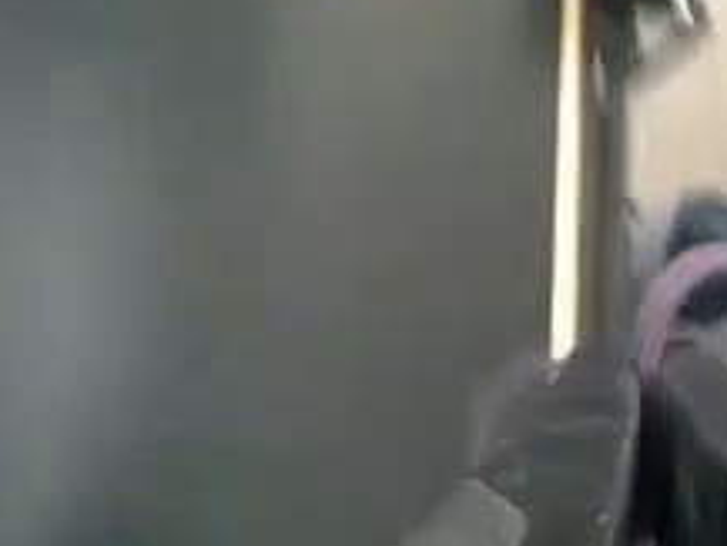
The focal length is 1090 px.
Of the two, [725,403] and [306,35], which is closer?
[725,403]

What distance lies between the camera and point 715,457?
76 mm

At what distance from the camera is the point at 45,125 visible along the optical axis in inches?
11.91

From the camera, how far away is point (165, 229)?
1.012ft

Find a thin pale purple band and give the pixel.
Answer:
(708, 296)

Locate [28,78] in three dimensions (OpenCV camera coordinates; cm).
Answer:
(-8.8, -5.2, 30.4)

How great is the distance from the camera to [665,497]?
0.298 feet

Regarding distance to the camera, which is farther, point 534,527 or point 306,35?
point 306,35

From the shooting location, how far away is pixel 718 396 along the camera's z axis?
87mm

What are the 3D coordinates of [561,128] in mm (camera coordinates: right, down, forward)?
(67, -49, 361)

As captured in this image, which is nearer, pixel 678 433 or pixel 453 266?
pixel 678 433

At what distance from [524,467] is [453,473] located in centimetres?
25.2

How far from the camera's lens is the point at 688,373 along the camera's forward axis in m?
0.093

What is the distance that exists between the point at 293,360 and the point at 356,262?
3.5cm

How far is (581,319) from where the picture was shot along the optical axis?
1.148ft

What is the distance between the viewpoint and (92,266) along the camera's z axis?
11.81 inches

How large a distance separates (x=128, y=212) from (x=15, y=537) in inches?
3.37

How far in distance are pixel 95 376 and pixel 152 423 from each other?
1.9 centimetres
